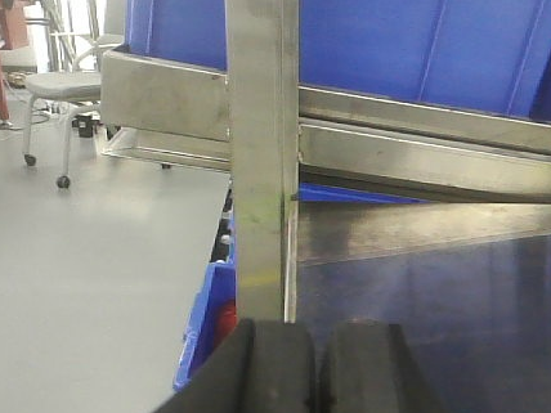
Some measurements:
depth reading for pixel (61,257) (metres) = 2.12
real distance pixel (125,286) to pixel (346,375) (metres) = 1.94
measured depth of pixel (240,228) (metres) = 0.61
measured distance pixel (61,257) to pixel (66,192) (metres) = 0.63
